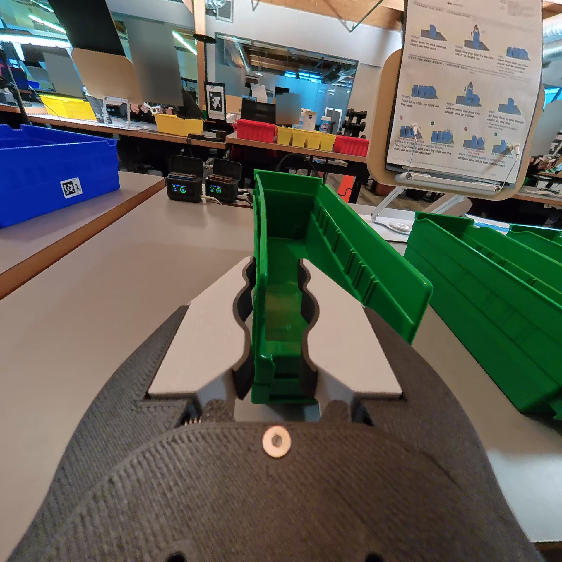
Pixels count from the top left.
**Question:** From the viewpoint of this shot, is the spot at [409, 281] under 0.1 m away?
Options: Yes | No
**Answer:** No

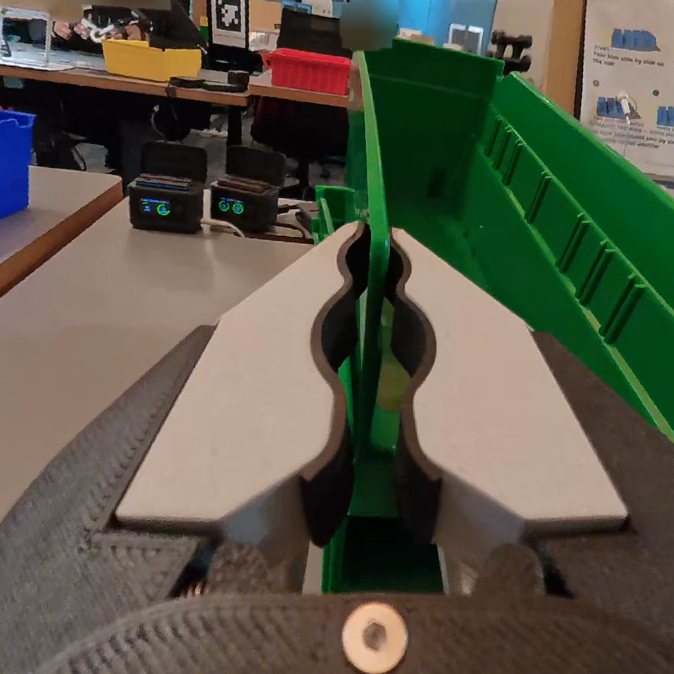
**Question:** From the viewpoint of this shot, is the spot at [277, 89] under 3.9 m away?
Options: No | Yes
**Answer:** Yes

